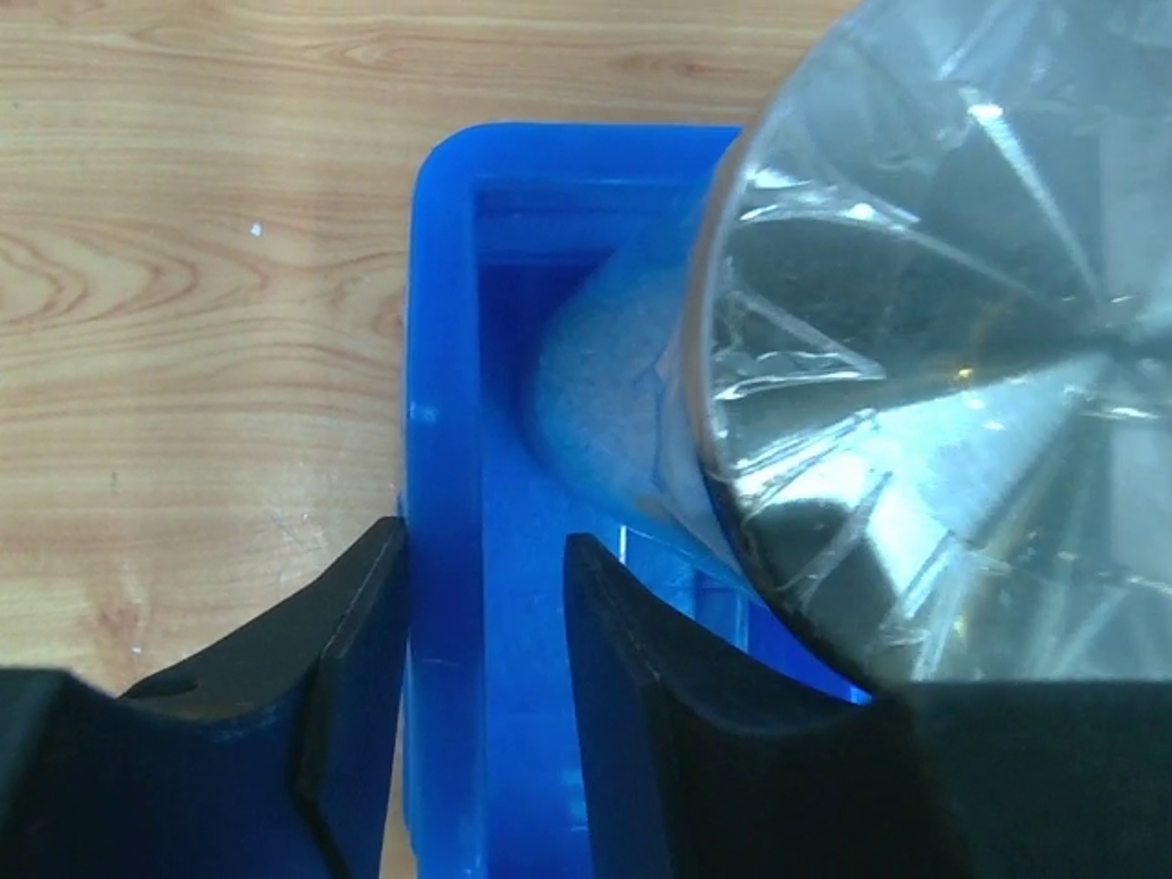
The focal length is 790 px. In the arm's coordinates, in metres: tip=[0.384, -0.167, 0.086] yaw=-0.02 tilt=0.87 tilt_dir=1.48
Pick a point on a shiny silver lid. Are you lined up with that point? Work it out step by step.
Shiny silver lid: at (969, 319)
Where the gripper would land if lowered straight down: (486, 545)
Offset right in the picture ~ 0.040 m
Offset up in the picture ~ 0.032 m
Picture right, in the arm's axes = (cos(yaw), sin(yaw)) = (cos(-0.02), sin(-0.02)) = (1.000, -0.020)
Picture up, in the arm's axes = (-sin(yaw), cos(yaw)) = (0.020, 1.000)
Move = offset right * picture right + offset up * picture up = 0.040 * (1.000, -0.020) + 0.032 * (0.020, 1.000) = (0.041, 0.031) m
Goal = tip + move = (0.384, -0.167) + (0.041, 0.031) = (0.425, -0.136) m
Distance to move = sqrt(0.041**2 + 0.031**2) = 0.051 m
Lined up (within 0.02 m)? 0.051 >= 0.02, so no
